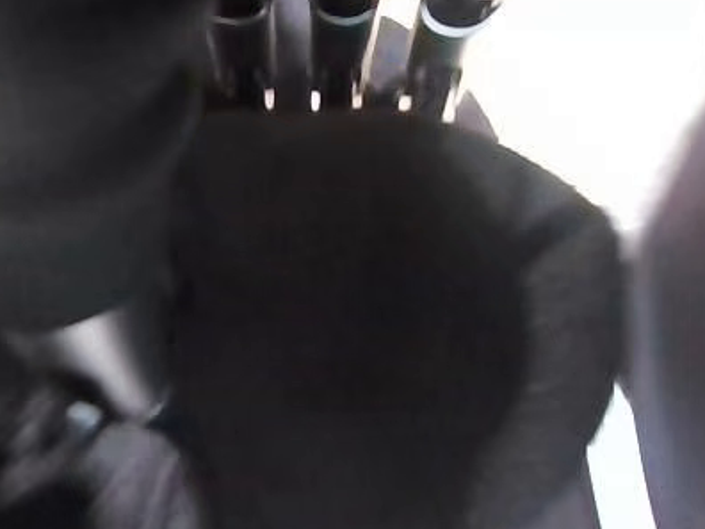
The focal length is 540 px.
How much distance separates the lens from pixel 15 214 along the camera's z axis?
2.32 inches

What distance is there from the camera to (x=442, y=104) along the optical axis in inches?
4.69

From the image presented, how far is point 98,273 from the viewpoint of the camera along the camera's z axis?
7.1 centimetres

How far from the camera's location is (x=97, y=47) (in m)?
0.050

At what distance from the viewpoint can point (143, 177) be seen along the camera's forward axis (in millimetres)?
65

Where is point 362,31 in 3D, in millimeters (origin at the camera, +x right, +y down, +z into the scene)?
(2, -49, 115)

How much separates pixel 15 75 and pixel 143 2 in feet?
0.047

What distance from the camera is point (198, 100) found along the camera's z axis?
2.82 inches

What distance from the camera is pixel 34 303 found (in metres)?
0.070

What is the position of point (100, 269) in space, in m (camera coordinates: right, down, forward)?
(-0.035, 0.001, 0.071)

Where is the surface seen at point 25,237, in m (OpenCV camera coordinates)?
(-0.040, -0.003, 0.062)

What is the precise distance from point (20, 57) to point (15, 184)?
0.015 metres

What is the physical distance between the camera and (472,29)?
0.104m

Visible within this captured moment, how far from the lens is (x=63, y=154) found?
0.055 m
